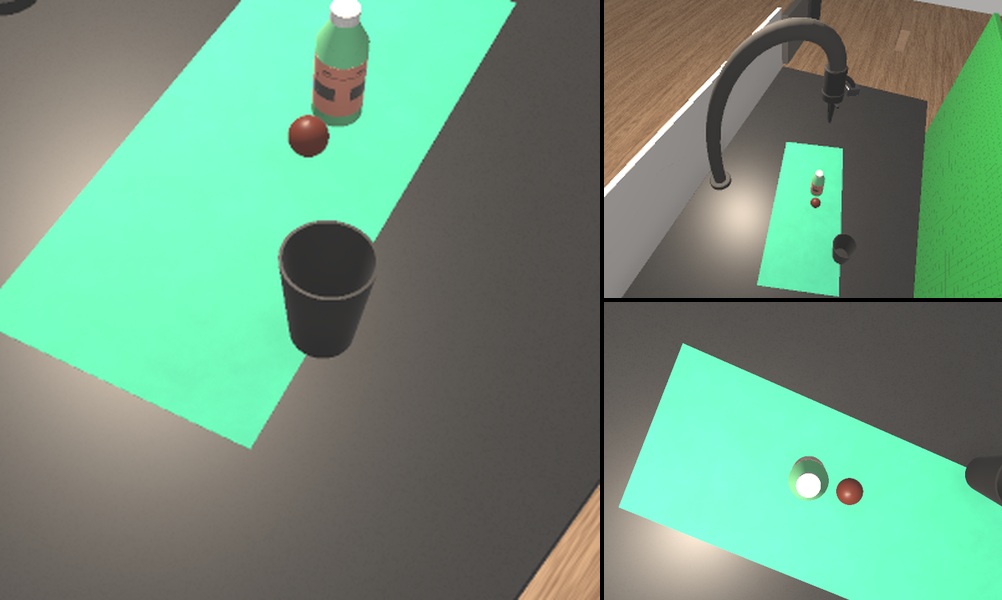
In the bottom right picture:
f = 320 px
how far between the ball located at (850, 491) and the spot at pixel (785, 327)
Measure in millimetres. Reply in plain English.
The vector from the ball located at (850, 491) to the spot at pixel (785, 327) has a length of 276 millimetres.
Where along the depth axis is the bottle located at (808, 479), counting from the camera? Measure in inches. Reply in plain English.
The bottle located at (808, 479) sits 15.3 inches from the camera.
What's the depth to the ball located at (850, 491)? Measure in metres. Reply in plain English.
The depth of the ball located at (850, 491) is 0.480 metres.
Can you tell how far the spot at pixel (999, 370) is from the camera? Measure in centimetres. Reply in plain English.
The spot at pixel (999, 370) sits 50.8 centimetres from the camera.
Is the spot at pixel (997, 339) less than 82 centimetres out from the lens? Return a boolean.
true
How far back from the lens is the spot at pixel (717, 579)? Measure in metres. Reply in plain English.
The camera is separated from the spot at pixel (717, 579) by 0.536 metres.
